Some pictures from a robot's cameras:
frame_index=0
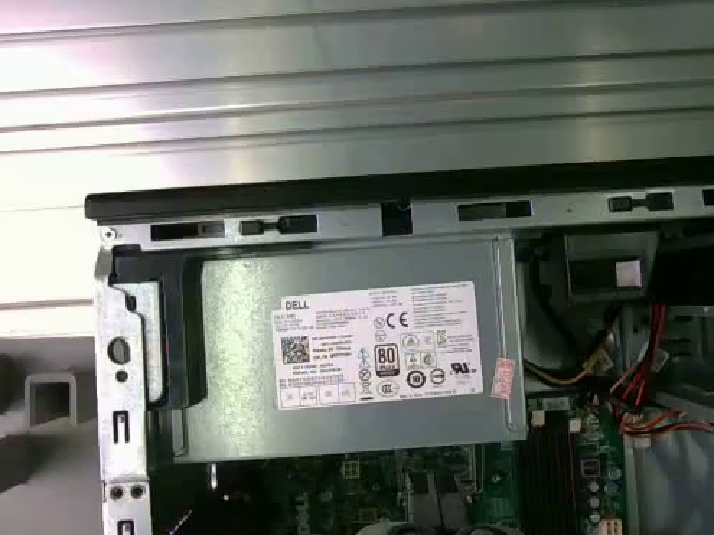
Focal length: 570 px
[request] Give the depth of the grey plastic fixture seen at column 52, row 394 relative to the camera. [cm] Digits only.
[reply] 35.0
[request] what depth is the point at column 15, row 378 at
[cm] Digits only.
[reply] 37.8
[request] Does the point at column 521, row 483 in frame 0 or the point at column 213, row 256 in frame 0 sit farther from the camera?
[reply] point at column 521, row 483 in frame 0
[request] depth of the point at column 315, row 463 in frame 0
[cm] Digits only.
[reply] 35.0
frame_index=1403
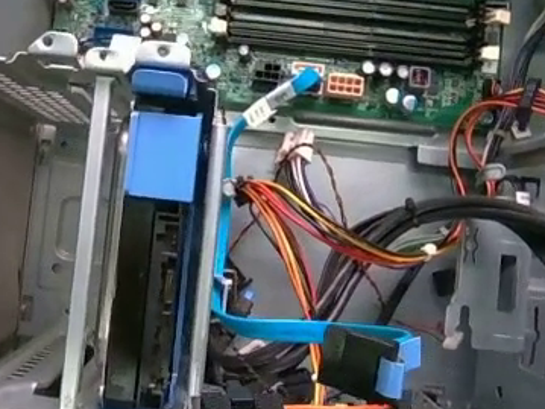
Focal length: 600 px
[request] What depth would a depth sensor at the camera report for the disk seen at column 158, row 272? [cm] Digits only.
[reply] 18.8
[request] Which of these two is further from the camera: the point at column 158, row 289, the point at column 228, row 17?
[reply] point at column 228, row 17
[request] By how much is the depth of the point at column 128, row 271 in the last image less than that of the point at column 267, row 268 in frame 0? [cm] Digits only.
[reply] 3.0
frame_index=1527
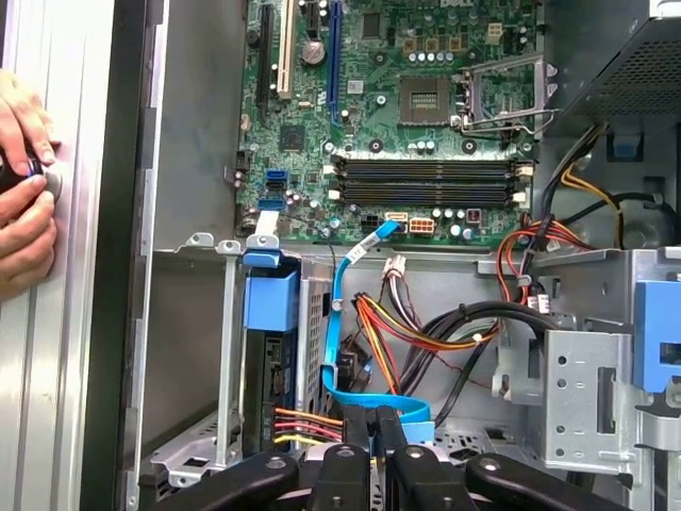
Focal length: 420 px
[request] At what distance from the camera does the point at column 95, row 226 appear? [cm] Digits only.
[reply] 41.3
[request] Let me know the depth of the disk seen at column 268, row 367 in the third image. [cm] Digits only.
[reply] 21.8
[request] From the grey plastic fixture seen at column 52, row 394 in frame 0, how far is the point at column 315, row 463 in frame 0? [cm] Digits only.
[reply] 16.3
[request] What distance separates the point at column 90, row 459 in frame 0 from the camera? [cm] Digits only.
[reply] 37.2
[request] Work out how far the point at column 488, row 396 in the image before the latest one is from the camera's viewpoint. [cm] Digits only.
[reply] 32.9
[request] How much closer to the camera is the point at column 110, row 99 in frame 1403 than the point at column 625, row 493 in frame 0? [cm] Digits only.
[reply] 15.8
